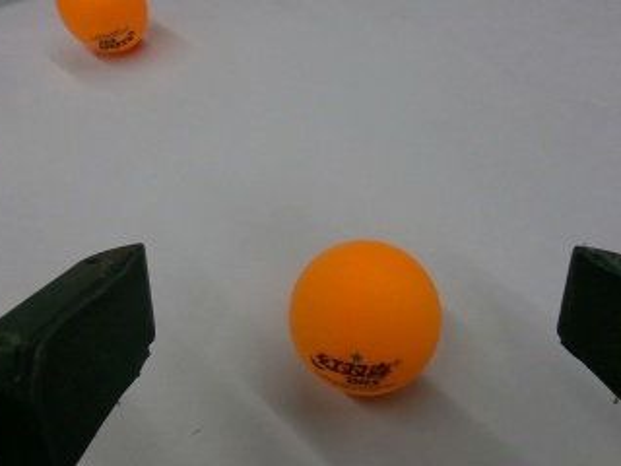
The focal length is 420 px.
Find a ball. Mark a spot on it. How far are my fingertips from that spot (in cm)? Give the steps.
Where the fingertips would meet: at (352, 265), depth: about 11.2 cm
Ball: at (363, 305), depth: about 9.6 cm
Ahead = object depth - fingertip depth = 9.6 - 11.2 = -1.6 cm
Right of the fingertips: about 0.1 cm
Down from the fingertips: about 0.8 cm
Total distance = sqrt(ahead^2 + right^2 + down^2) = sqrt((-1.6)^2 + 0.1^2 + 0.8^2) = 1.8 cm
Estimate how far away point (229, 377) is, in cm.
12.3
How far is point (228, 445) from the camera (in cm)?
11.3
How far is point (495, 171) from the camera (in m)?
0.176
